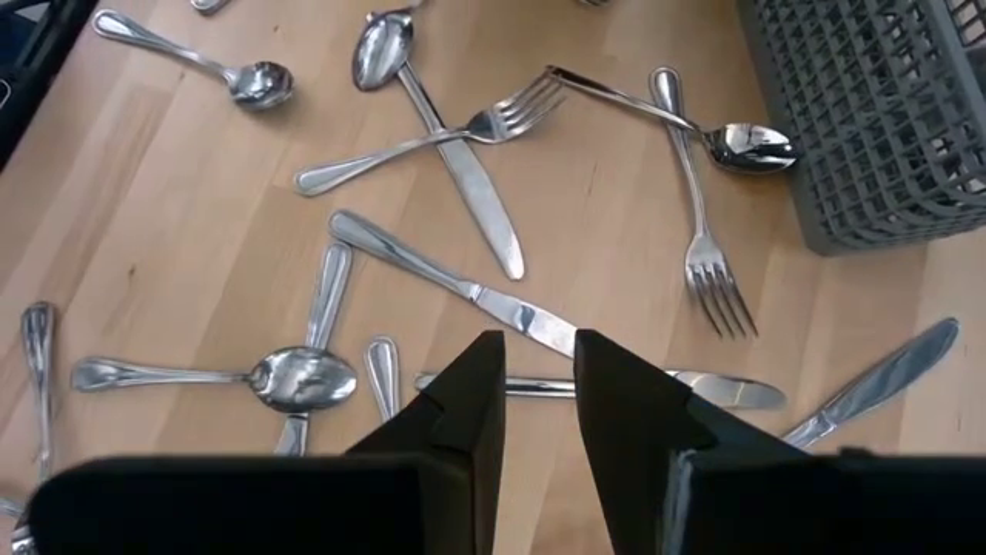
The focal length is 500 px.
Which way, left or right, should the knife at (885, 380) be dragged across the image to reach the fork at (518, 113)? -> left
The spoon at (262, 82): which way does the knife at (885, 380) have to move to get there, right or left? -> left
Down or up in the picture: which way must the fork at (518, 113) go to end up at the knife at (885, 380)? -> down
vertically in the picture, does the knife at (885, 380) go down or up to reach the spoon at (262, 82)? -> up
